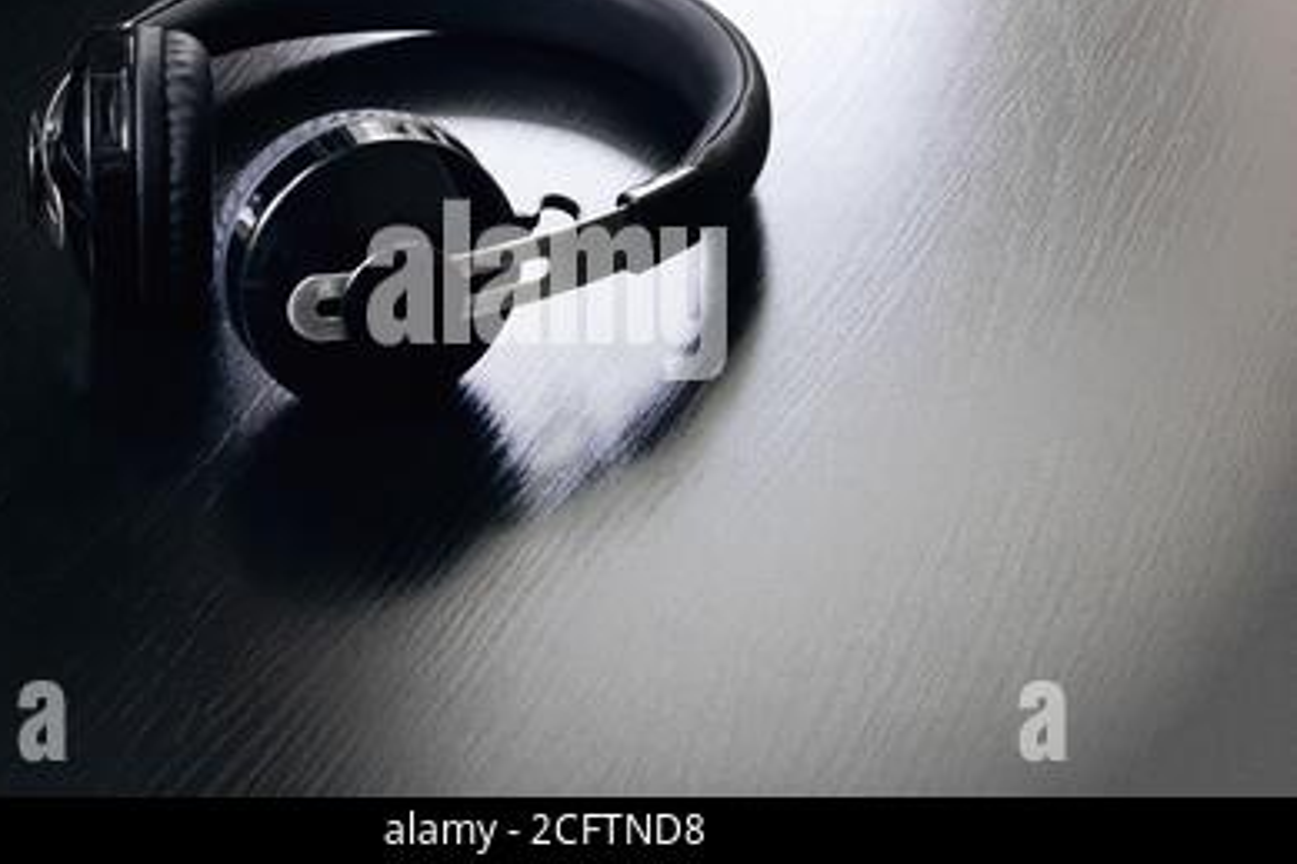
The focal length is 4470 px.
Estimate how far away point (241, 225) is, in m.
1.017
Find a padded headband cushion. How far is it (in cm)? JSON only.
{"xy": [521, 15], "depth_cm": 122.6}
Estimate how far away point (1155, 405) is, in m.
1.070
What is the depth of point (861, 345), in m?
1.096
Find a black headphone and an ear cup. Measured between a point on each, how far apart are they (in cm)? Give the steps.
Black headphone: pixel (361, 155), depth ≈ 101.3 cm
Ear cup: pixel (338, 238), depth ≈ 102.2 cm
Offset across the image ≈ 2.0 cm
Depth offset = 102.2 - 101.3 = 0.9 cm
Distance = sqrt(offset across the image^2 + depth offset^2) = sqrt(2.0^2 + 0.9^2) = 2.2 cm
